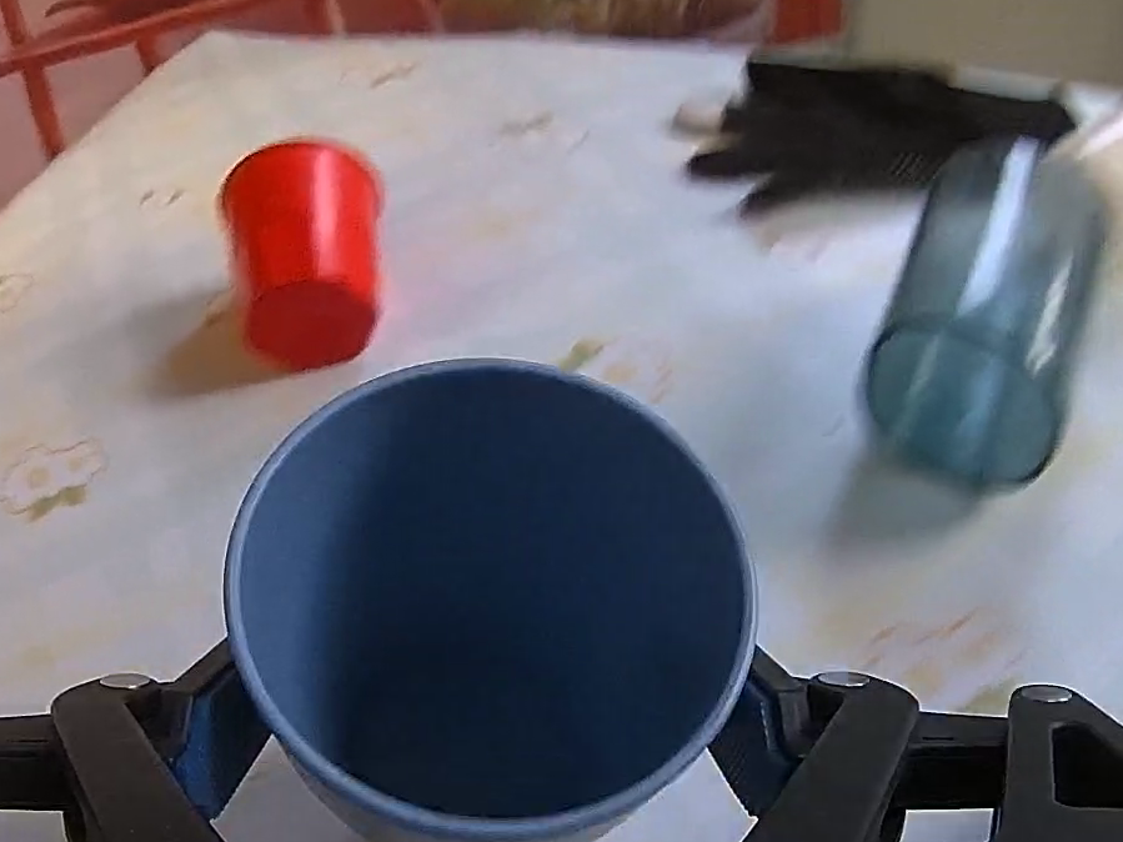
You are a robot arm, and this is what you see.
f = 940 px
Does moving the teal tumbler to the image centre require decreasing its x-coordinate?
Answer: yes
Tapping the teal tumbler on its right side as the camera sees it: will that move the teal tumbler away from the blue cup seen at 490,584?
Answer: no
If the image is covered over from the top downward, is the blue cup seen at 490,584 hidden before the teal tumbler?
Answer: no
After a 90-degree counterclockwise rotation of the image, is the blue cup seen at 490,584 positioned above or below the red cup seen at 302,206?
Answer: above
